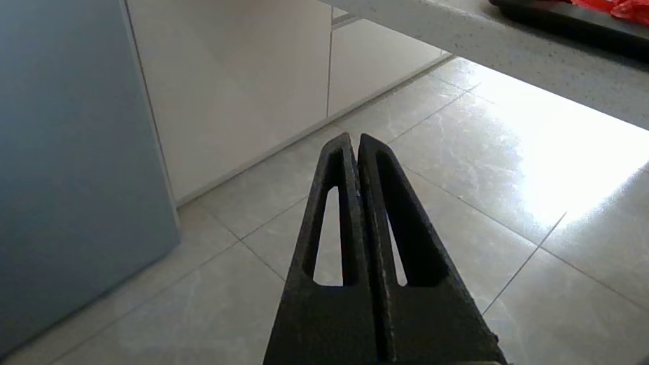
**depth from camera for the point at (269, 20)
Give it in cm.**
about 109 cm

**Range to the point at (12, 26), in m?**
about 0.65 m

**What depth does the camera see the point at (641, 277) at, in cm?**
about 122 cm

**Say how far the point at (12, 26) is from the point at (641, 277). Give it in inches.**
about 60 in

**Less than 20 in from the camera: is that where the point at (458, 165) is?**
no

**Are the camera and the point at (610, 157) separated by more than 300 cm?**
no

